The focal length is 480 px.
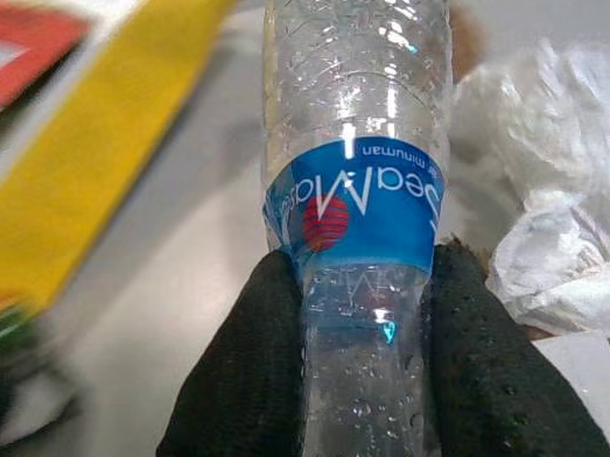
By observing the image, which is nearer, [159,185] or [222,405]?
[222,405]

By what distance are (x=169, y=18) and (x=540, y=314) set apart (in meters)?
0.137

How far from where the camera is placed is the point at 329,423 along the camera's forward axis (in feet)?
0.237

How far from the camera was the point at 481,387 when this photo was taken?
62 mm

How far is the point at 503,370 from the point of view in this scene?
63 millimetres

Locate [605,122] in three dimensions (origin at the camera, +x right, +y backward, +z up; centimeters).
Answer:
(8.1, -12.7, 2.8)

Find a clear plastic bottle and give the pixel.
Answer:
(357, 168)

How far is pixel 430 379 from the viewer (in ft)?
0.253

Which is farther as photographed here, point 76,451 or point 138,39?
point 138,39

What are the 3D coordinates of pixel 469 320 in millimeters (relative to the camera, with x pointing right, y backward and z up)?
(26, -73, -14)

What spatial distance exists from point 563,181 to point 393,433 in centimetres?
8.4

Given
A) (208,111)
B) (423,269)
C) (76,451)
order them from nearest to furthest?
1. (423,269)
2. (76,451)
3. (208,111)

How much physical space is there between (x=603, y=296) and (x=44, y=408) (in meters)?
0.130

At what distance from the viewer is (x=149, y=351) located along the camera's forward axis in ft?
0.425

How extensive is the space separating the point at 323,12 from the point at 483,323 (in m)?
0.076

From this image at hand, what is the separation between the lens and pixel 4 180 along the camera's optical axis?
0.127 metres

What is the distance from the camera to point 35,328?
0.396ft

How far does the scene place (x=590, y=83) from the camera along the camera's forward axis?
13.3 cm
